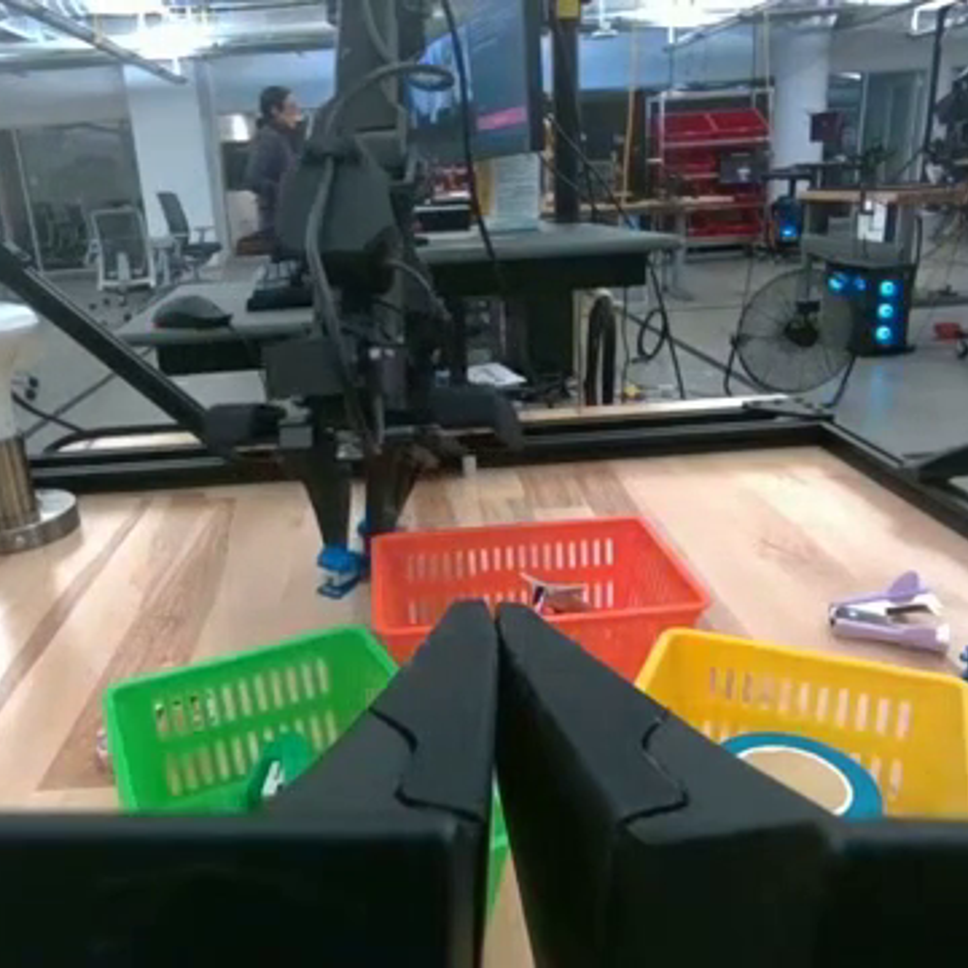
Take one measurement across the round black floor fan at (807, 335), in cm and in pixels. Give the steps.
True size: about 46.2 cm
Endpoints: (737, 326), (852, 341)
Apparent size = sqrt((852 - 737)^2 + (341 - 326)^2) = 116 px
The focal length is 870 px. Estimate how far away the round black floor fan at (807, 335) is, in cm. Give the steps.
Distance = focal length * true size / apparent size = 870 * 46.2 / 116 = 346.5 cm
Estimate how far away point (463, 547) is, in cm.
48.6
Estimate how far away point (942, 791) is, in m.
0.300
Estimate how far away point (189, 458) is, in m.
0.781
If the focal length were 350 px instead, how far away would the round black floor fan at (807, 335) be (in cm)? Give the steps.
Distance = focal length * true size / apparent size = 350 * 46.2 / 116 = 139.4 cm
